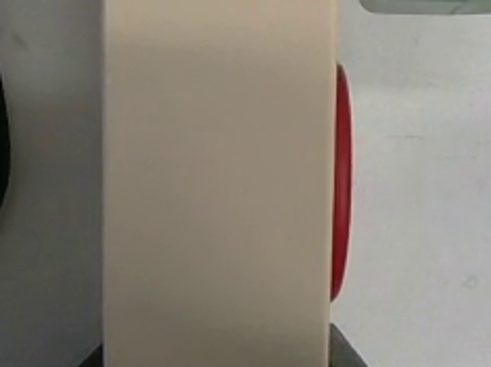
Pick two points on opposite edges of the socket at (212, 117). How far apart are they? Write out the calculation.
Real size: about 2.6 cm
Endpoints: (103, 117), (333, 117)
Apparent size = 333 - 103 = 230 px
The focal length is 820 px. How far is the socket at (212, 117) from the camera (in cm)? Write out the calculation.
Depth = focal length * real size / apparent size = 820 * 2.6 / 230 = 9.3 cm
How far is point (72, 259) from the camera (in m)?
0.141
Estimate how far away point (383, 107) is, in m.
0.179
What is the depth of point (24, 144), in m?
0.133
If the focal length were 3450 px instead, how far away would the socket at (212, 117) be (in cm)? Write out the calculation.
Depth = focal length * real size / apparent size = 3450 * 2.6 / 230 = 39.0 cm
